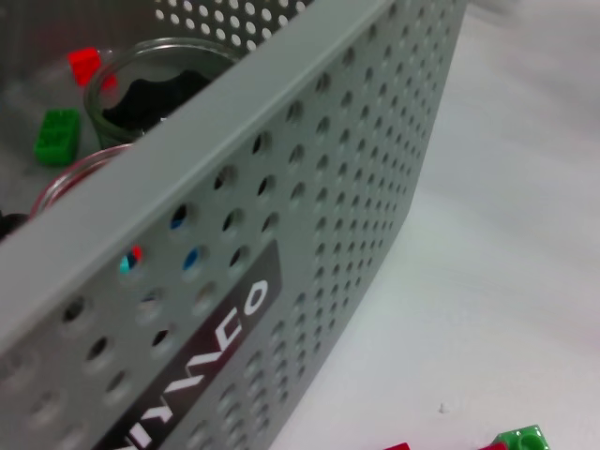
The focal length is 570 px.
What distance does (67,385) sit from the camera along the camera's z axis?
8.0cm

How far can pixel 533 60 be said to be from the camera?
35.8cm

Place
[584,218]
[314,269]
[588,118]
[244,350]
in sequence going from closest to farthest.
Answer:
[244,350]
[314,269]
[584,218]
[588,118]

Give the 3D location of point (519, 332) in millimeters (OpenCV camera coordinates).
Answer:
(92, 42, 234)

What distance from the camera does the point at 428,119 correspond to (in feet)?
0.684

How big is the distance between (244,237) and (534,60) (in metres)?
0.316

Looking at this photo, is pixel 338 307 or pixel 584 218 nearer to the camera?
pixel 338 307

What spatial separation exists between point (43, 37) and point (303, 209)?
10.54 inches

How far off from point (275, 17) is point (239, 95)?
0.218 m

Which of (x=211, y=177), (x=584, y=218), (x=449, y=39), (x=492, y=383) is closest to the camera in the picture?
(x=211, y=177)

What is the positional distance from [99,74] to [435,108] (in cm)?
15.8

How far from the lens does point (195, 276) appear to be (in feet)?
0.320

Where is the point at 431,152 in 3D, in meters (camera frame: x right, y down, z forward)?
(0.073, -0.041, 0.304)

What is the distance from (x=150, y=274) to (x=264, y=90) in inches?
1.25

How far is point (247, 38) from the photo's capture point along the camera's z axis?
299 millimetres

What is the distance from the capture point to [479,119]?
32.1 centimetres

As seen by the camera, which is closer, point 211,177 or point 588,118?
point 211,177

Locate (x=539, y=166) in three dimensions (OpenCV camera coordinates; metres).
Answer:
(0.126, -0.032, 0.297)

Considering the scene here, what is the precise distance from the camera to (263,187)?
10.9 cm

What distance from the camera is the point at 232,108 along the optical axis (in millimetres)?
78

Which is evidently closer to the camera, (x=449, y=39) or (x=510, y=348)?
(x=449, y=39)

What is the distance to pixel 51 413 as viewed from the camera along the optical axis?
0.259 ft

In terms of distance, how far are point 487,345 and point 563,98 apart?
0.178 m
